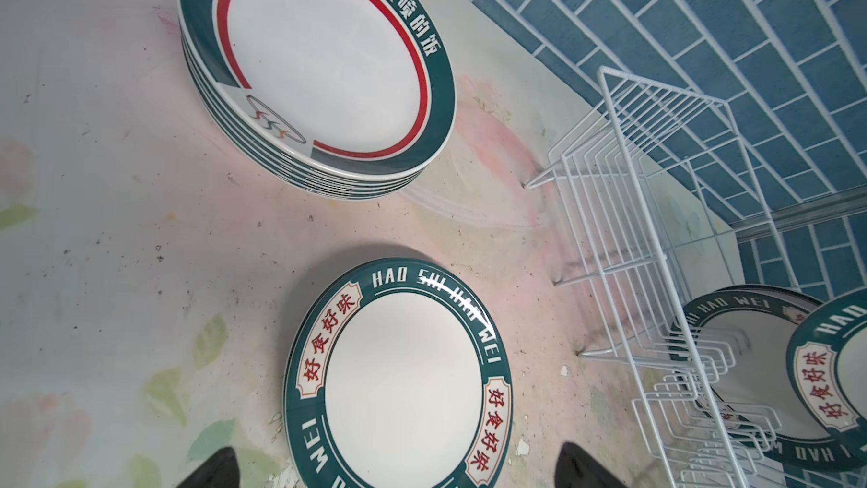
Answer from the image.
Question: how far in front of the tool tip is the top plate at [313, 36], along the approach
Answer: Roughly 9.5in ahead of the tips.

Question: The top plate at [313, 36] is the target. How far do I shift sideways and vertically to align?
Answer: Needs 2.4in to the left and 5.1in up to point at the top plate at [313, 36].

